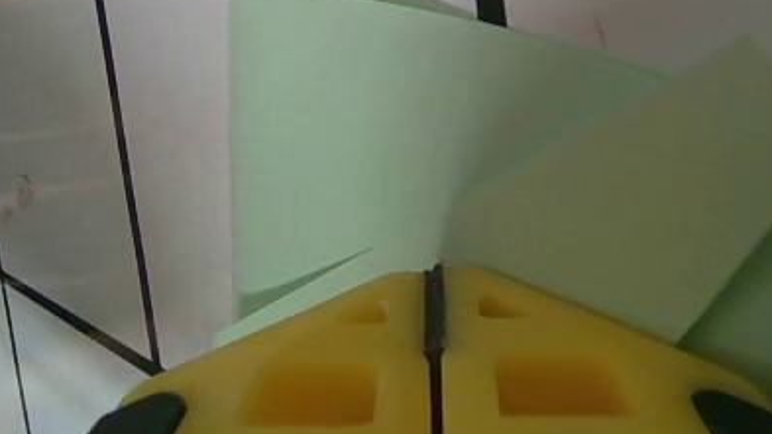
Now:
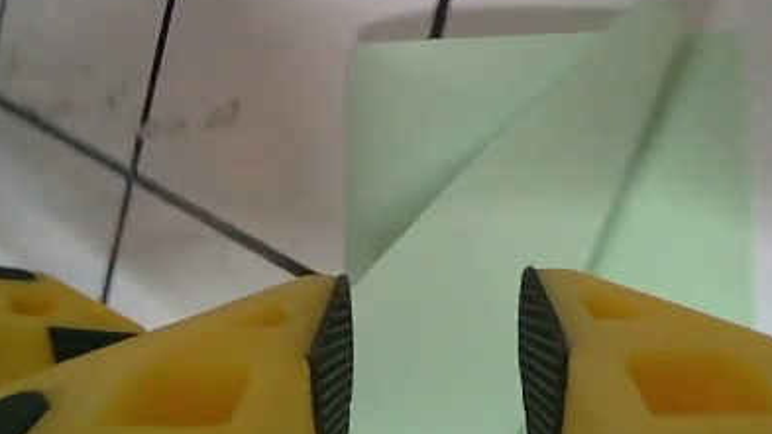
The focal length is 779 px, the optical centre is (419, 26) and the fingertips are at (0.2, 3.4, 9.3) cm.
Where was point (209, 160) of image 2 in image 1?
[30, 236]
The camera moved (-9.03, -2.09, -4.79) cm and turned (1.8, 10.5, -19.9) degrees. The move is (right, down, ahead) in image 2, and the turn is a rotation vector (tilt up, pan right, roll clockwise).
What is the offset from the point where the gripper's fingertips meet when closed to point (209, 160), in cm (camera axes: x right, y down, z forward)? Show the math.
Same point in image 1: (30, 236)
Lens distortion: small
Corrected for the turn = (30, 236) rotated by (-1.8, -10.5, 19.9) degrees = (-232, 99)
Shift in x = -232 - 209 = -441 px
Pixels from centre = -232 - 419 = -651 px
Depth = (focal length × move right - pixels from centre × move ahead) / shift = (779 × (-9.03) - (-651) × (-4.79)) / (-441) = (-7034.37 - 3118.29) / (-441) = -10152.66 / (-441) = 23.0 cm
Right of the camera = (x - centre x) × depth / focal length = (209 - 419) × 23.0 / 779 = -6.2 cm
Down from the camera = (y - centre y) × depth / focal length = (160 - 26) × 23.0 / 779 = 4.0 cm
From the fingertips = (right, down, depth) - fingertips = (-6.2, 4.0, 23.0) - (0.2, 3.4, 9.3) = (-6.4, 0.6, 13.7) cm
Between the fingers? no
